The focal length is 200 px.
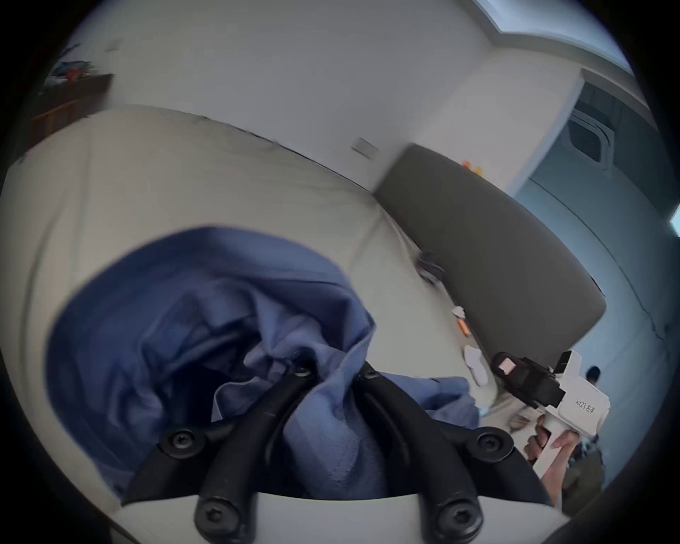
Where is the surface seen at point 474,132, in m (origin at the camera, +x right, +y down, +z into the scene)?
(0.777, -0.816, 0.812)

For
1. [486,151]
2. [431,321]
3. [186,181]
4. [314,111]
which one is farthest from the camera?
[314,111]

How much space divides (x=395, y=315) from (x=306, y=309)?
383 millimetres

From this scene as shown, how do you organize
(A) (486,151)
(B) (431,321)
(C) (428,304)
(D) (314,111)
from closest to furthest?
(B) (431,321)
(C) (428,304)
(A) (486,151)
(D) (314,111)

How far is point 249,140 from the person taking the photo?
0.903 metres

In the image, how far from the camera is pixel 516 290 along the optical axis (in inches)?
21.31

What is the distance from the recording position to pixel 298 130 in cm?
103.6

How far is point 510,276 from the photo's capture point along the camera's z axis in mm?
573

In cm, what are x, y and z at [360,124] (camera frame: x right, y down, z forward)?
(13.3, -97.4, 108.4)

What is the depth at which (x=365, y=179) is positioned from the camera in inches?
54.78

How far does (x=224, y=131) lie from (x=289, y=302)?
1.243m

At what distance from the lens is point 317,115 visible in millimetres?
996

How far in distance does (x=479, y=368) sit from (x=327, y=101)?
4.917ft

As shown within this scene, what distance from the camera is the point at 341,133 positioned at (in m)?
1.110

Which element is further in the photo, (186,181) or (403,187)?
(403,187)

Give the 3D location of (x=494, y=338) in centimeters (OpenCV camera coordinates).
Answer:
(56.6, 24.2, 57.4)

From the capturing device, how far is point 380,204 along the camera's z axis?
1323 millimetres

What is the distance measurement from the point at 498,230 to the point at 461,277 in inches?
10.03

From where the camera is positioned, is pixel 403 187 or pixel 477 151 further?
pixel 403 187

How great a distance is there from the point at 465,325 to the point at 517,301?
0.222 m

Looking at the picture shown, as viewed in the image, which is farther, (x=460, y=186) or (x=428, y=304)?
(x=460, y=186)

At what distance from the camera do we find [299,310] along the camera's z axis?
12.7 centimetres

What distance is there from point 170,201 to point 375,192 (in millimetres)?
1337
